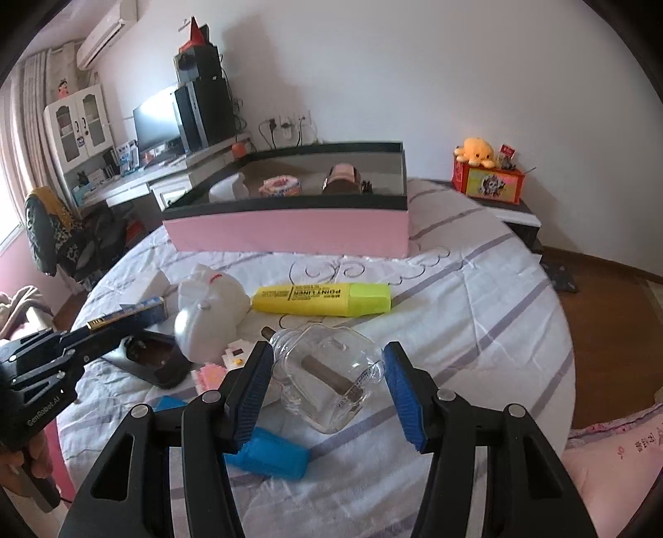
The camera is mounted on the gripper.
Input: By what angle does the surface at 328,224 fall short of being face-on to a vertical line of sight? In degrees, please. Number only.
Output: 88
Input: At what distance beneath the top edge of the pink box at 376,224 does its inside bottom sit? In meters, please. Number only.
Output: 0.04
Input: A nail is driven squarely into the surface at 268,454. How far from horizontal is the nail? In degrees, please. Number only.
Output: 83
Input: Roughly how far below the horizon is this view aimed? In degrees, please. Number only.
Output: 38
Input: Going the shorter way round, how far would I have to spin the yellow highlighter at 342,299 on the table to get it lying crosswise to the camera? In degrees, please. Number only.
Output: 7
